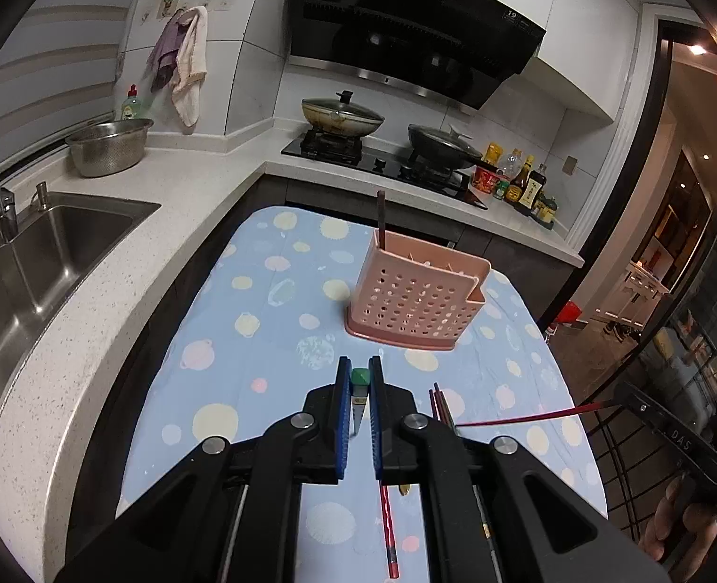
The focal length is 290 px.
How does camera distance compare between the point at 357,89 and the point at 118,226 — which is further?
the point at 357,89

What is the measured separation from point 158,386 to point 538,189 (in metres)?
1.47

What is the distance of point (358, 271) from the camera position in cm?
54.4

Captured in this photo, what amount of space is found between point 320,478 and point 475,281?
0.35 metres

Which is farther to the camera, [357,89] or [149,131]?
[357,89]

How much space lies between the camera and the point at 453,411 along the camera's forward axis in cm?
36.0

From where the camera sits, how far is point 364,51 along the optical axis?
0.90 m

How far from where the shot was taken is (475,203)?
37.99 inches

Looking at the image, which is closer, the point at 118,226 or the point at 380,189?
the point at 118,226

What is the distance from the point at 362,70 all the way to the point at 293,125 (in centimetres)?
42.1

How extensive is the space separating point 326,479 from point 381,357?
1.150 feet

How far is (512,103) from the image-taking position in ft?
3.62

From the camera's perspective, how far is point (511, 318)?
58.4cm

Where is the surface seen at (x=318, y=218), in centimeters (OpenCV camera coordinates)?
(-9.0, -16.3, 63.1)

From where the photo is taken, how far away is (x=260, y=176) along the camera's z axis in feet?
2.45

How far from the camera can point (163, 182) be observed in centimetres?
51.0

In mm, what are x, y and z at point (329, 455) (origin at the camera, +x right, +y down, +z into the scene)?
(-8, 42, 65)
